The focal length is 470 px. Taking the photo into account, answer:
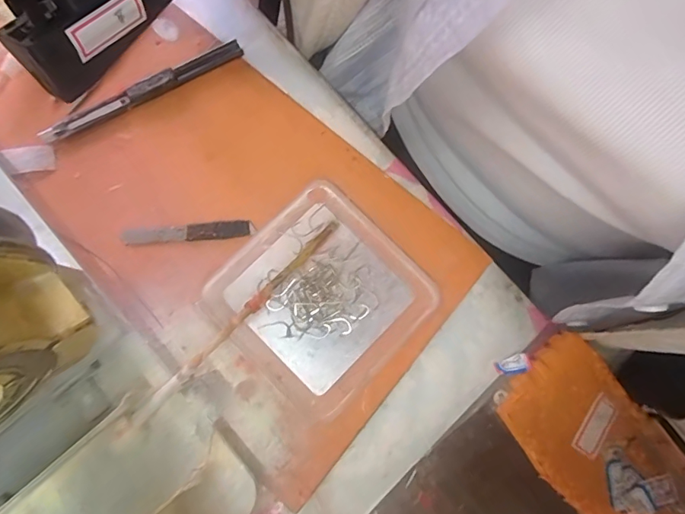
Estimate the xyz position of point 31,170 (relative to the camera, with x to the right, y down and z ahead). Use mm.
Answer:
(-190, -53, 275)

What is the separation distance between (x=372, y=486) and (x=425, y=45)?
239 mm

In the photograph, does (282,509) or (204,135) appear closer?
(282,509)

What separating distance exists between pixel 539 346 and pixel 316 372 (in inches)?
5.42

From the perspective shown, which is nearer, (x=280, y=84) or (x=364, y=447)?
(x=364, y=447)

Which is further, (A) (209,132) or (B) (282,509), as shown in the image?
(A) (209,132)

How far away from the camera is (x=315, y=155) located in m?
0.298

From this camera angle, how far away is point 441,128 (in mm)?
312

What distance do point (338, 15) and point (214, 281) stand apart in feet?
0.617

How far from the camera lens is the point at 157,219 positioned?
0.930 feet

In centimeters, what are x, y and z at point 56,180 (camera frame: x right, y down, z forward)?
(-17.7, -4.8, 28.0)

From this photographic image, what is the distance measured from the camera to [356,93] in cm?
33.9

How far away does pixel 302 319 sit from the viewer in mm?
279

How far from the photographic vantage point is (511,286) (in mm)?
303

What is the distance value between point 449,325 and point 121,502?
0.207 meters

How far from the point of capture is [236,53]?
0.302 meters

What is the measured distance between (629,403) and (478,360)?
0.091 m

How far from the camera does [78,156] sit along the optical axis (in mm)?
282

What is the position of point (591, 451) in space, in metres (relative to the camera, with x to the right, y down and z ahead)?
(0.144, 0.113, 0.283)

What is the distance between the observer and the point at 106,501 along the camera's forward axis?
23.9 centimetres

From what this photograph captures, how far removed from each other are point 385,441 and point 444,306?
87 mm
